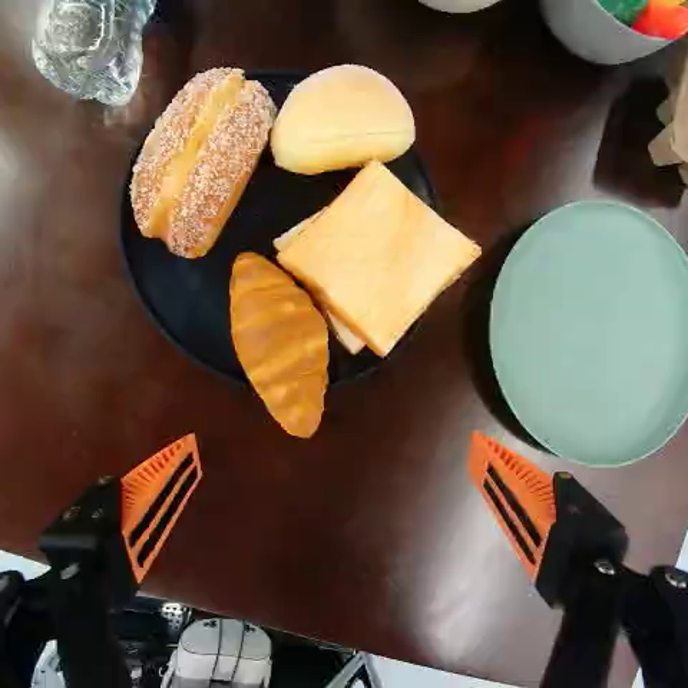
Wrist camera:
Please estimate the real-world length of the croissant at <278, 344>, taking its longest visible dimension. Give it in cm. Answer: 11.8 centimeters
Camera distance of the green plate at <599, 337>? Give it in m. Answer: 0.332 meters
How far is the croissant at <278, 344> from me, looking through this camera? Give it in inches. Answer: 8.9 inches
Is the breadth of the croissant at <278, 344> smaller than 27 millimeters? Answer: Nope
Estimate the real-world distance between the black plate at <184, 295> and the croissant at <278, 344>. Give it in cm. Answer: 9.5 centimeters
